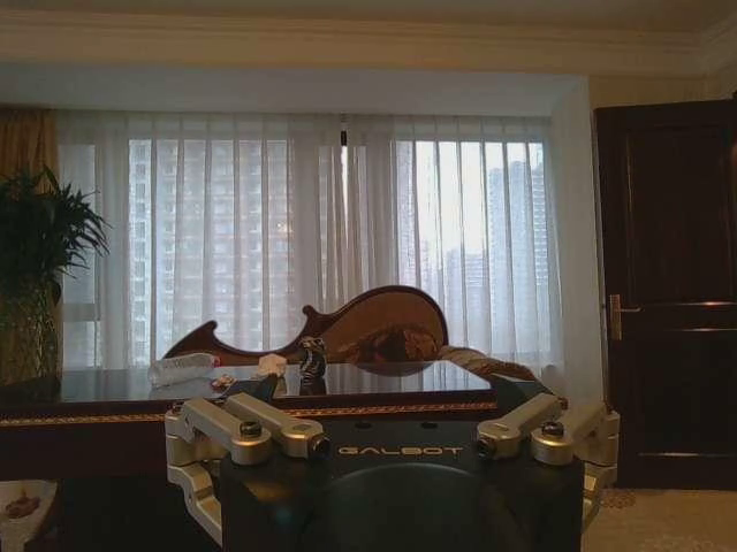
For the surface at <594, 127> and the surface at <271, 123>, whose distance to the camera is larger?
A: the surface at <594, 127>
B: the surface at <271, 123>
B
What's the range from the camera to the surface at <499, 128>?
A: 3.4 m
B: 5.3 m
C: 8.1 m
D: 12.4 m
A
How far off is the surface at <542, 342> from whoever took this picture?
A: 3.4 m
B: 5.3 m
A
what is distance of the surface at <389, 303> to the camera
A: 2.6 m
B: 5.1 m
A
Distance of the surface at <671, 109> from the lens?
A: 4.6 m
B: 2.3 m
B
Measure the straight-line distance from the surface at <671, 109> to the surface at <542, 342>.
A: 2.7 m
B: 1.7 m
B
